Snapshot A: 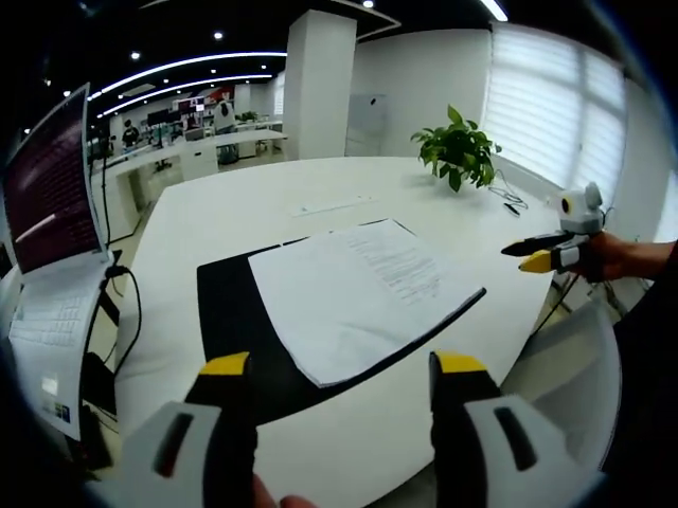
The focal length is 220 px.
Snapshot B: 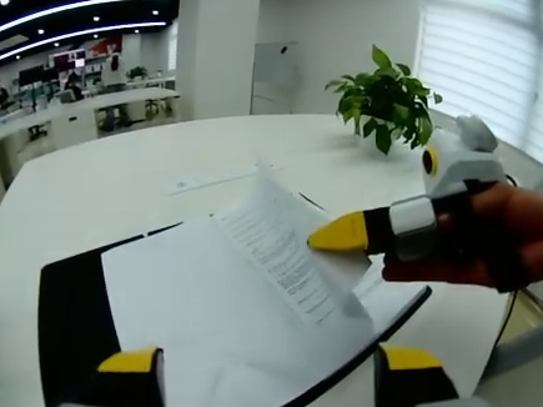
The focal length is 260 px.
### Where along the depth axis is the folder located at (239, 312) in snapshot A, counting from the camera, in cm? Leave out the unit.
31.0

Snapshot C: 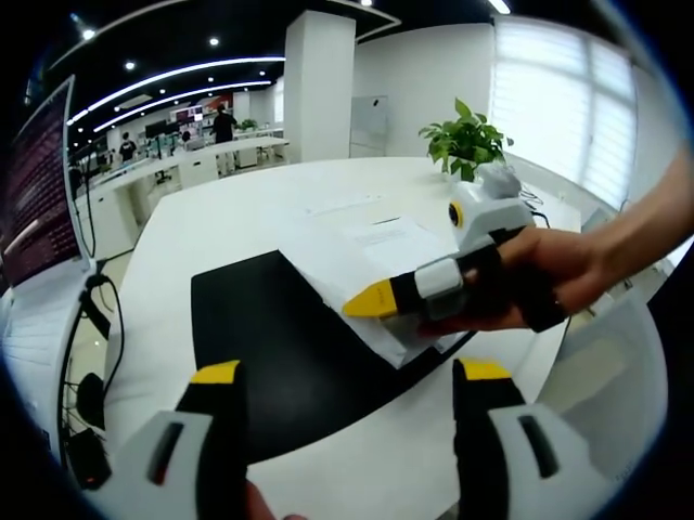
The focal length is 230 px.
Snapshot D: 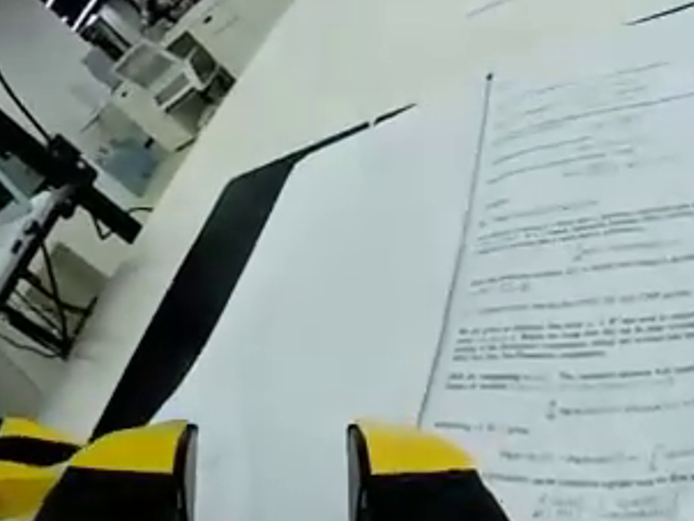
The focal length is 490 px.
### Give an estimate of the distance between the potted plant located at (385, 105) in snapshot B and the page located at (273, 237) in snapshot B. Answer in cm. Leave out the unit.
64.7

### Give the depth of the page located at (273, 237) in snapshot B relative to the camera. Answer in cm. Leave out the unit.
38.2

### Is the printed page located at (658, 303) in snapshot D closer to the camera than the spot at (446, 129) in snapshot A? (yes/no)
Yes.

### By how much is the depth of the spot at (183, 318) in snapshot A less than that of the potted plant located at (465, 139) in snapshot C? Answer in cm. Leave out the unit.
45.5

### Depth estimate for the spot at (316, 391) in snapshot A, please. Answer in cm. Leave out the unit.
22.9

